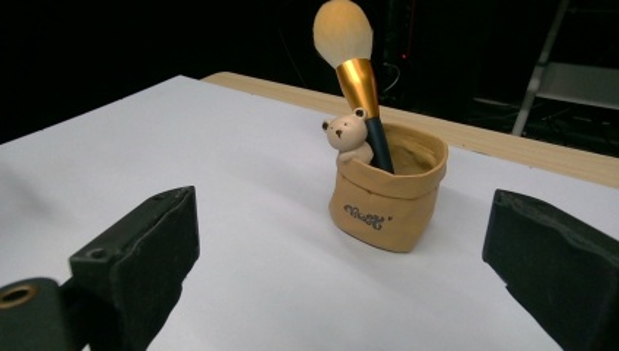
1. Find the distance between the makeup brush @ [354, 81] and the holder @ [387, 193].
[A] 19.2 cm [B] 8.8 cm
[B]
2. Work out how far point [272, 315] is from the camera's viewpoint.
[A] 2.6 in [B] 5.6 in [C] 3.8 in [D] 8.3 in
[D]
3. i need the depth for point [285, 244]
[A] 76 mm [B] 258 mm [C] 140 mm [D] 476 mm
[B]
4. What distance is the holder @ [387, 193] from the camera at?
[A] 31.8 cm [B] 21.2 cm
[B]
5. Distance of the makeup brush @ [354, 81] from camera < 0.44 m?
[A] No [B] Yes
[B]
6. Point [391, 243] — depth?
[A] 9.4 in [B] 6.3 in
[A]
